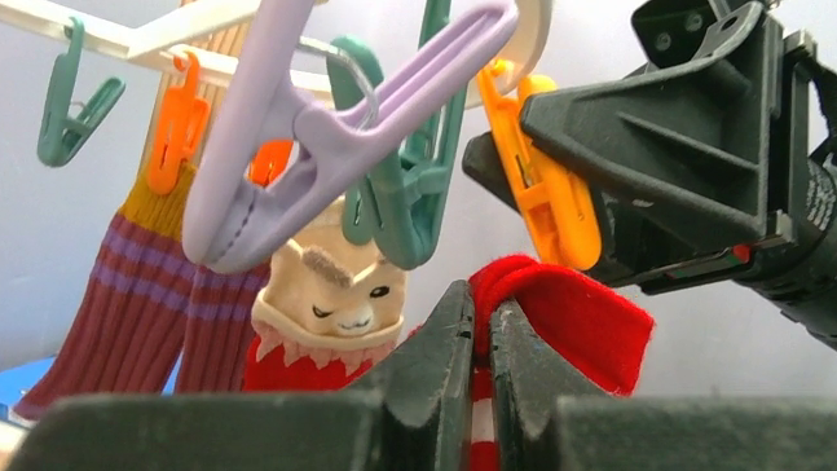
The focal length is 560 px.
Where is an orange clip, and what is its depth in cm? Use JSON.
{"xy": [186, 109], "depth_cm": 29.7}
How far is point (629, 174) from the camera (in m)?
0.160
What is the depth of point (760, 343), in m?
0.644
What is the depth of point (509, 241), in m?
0.654
